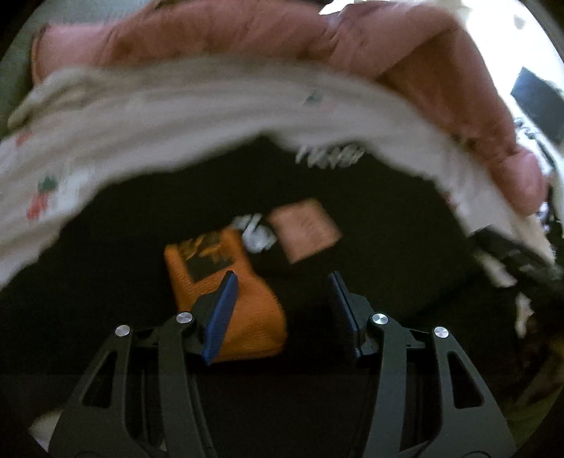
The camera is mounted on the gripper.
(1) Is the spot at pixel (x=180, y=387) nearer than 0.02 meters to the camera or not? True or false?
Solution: False
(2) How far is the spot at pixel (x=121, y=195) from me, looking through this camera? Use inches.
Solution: 5.6 inches
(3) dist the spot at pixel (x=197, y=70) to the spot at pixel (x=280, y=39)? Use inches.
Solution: 7.0 inches
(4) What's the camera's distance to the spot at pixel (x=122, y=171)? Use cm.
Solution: 17.2 centimeters
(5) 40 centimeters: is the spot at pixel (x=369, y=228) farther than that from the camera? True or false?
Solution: False
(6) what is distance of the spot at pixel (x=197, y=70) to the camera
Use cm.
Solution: 31.1 centimeters
